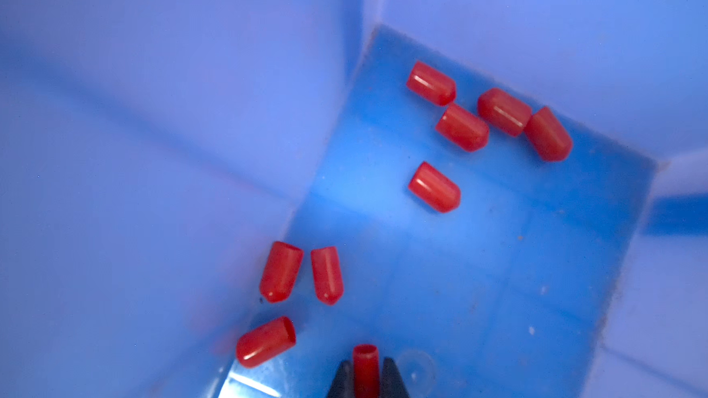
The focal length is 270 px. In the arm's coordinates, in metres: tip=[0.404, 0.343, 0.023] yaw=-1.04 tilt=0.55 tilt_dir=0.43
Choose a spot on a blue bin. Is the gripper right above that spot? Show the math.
Blue bin: at (585, 251)
Where the gripper would land: (371, 373)
Gap right in the picture ≈ 0.085 m
Gap up in the picture ≈ 0.040 m
Picture right, in the arm's axes = (cos(yaw), sin(yaw)) = (cos(-1.04), sin(-1.04)) = (0.506, -0.862)
Picture up, in the arm's axes = (-sin(yaw), cos(yaw)) = (0.862, 0.506)
Move = gap right × picture right + gap up × picture up = 0.085 × (0.506, -0.862) + 0.040 × (0.862, 0.506) = (0.077, -0.053) m
Goal = tip + move = (0.404, 0.343) + (0.077, -0.053) = (0.481, 0.290) m
Distance to move = √(0.077² + (-0.053)²) = 0.093 m
Lined up (within 0.02 m)? 0.093 ≥ 0.02, so no
